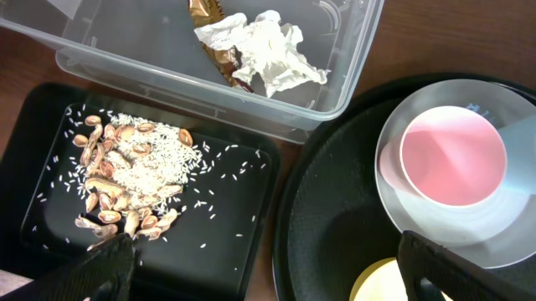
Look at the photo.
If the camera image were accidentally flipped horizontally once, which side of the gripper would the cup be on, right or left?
Left.
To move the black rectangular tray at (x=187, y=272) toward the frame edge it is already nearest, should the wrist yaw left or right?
Right.
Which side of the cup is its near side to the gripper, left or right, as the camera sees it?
Left.
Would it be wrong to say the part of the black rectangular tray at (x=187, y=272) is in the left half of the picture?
No.
